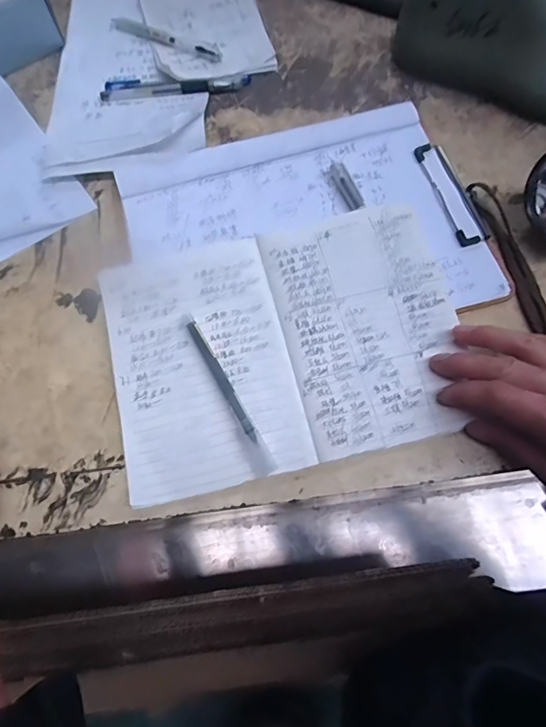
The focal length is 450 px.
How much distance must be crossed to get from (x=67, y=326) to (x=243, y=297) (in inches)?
6.01

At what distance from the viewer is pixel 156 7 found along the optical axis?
0.516 meters

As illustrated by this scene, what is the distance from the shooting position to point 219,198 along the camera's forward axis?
1.357ft

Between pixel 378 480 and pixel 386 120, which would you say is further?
pixel 386 120

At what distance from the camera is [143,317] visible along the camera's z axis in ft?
1.205

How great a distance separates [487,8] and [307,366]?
383 mm

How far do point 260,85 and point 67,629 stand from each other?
0.565m

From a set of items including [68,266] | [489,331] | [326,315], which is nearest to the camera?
[489,331]

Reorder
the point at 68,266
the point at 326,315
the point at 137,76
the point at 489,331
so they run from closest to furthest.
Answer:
1. the point at 489,331
2. the point at 326,315
3. the point at 68,266
4. the point at 137,76

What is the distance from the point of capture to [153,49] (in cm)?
49.3

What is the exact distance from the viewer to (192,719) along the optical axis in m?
1.146

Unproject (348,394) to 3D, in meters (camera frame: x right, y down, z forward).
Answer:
(0.056, 0.023, 0.338)

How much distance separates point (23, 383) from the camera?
35.9cm

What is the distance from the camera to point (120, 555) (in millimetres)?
646

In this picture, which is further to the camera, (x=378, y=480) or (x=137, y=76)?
(x=137, y=76)

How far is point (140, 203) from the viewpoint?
0.414 m

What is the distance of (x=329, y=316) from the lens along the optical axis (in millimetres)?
356

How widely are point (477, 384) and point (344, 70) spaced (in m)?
0.388

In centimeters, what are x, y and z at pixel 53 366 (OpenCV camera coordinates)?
(-17.9, 0.3, 36.6)

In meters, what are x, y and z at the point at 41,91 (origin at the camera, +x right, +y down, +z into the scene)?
(-0.249, -0.293, 0.477)

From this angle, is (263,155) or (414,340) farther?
(263,155)

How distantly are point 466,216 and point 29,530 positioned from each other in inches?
16.99

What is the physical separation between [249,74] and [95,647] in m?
0.579
